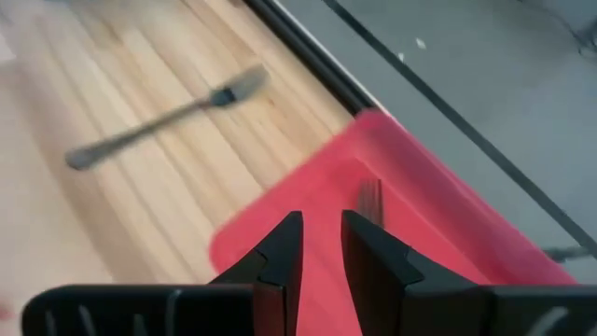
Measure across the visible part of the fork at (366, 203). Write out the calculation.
Physical size ≈ 2.4 cm
Edges: (358, 204), (383, 202)
Size in pixels = sqrt((383 - 358)^2 + (204 - 202)^2) = 25 px
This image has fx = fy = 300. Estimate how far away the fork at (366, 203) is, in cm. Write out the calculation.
Depth = focal length * physical size / size in pixels = 300 * 2.4 / 25 = 28.8 cm
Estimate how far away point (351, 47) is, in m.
1.525
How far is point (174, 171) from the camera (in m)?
0.282
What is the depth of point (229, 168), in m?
0.291
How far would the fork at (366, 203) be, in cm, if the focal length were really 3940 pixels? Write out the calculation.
Depth = focal length * physical size / size in pixels = 3940 * 2.4 / 25 = 378.2 cm
